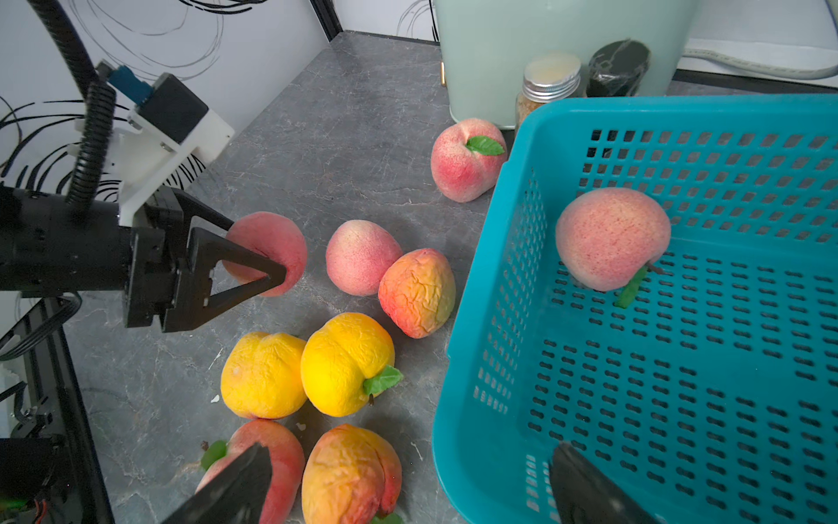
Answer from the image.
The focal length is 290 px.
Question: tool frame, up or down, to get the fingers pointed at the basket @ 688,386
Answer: Down.

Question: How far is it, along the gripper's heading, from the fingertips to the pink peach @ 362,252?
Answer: Approx. 18 centimetres.

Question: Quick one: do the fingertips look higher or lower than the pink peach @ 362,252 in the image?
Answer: Lower.

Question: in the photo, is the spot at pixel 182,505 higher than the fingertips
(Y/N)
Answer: N.

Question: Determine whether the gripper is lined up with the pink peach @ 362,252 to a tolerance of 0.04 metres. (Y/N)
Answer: N.

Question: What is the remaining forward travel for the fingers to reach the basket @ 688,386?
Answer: Approx. 9 centimetres.

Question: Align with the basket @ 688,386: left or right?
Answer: Right.

